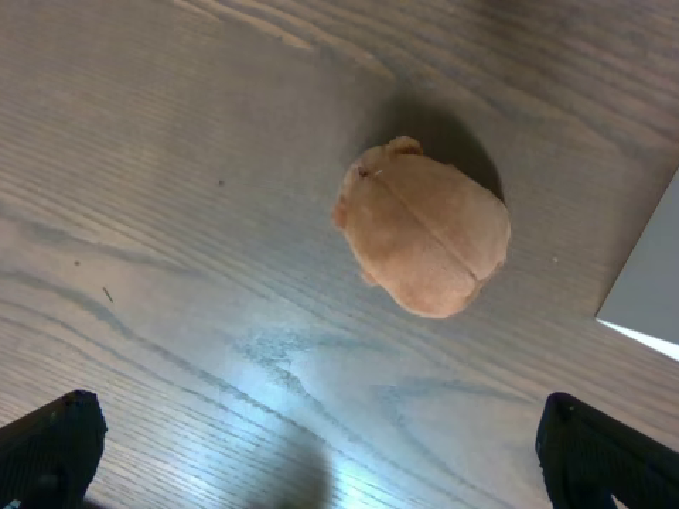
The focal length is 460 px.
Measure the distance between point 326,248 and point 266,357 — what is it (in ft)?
0.302

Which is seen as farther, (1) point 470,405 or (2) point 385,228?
(1) point 470,405

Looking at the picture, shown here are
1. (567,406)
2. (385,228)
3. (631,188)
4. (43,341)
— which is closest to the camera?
(567,406)

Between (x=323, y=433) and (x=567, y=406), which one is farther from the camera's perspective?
(x=323, y=433)

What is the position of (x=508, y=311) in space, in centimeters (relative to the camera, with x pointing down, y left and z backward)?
(4.0, -11.8, -32.9)

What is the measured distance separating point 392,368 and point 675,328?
16.8 cm

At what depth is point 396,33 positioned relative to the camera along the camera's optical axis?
0.329 meters

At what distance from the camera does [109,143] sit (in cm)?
34.1

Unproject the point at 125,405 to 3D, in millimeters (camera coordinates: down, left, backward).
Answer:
(117, 166, -345)

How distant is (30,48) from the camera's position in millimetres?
343

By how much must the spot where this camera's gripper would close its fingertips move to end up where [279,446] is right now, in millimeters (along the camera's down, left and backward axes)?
(109, 39, -244)

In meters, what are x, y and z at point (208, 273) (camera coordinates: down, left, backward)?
(0.014, 0.098, -0.339)

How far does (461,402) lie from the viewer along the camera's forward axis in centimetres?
33.2

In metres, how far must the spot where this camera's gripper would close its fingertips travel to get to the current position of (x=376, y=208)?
0.177

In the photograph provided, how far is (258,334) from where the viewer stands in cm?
33.8

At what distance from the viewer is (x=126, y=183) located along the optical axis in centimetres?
34.1

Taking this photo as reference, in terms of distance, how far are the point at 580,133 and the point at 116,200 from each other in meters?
0.339

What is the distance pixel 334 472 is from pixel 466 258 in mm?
192

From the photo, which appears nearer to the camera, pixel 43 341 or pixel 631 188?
pixel 631 188

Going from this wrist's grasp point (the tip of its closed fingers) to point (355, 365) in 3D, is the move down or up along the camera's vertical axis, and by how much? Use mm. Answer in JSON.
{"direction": "down", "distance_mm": 47}

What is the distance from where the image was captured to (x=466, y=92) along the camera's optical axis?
1.075 feet

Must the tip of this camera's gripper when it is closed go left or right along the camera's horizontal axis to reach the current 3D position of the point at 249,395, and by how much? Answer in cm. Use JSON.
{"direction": "left", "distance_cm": 6.1}

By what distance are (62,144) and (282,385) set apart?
0.823ft

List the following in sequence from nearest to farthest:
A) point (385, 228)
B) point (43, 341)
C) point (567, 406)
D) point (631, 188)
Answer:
point (567, 406)
point (385, 228)
point (631, 188)
point (43, 341)

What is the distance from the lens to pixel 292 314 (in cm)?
33.7

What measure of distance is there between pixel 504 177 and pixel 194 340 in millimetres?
254

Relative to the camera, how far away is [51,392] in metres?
0.348
